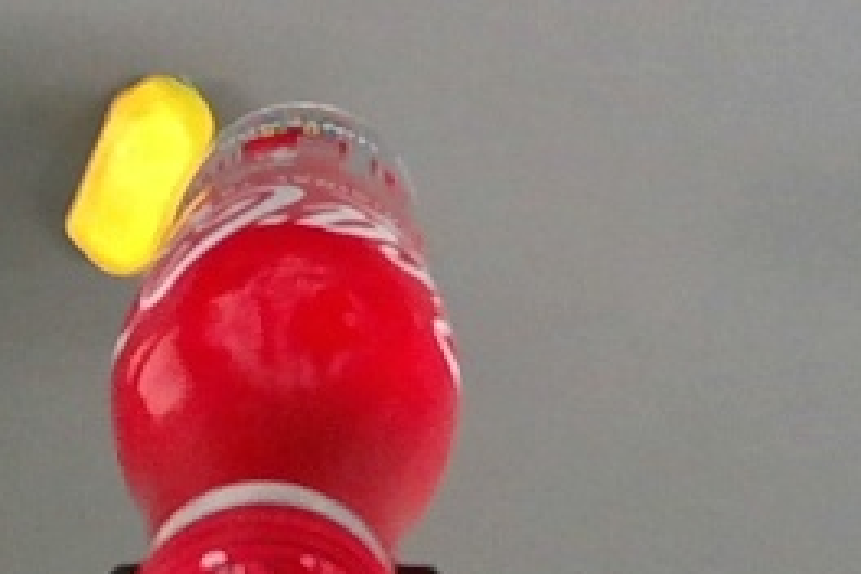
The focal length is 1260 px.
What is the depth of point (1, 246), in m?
0.535
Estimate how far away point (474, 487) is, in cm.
58.4
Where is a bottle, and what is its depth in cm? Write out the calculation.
Position in the image: (285, 353)
Edges: (125, 472), (441, 472)
Size in the image = 441 - 125 = 316 px
Physical size ≈ 4.1 cm
Distance = focal length · physical size / size in the image = 1260 · 4.1 / 316 = 16.3 cm
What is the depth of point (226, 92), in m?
0.519
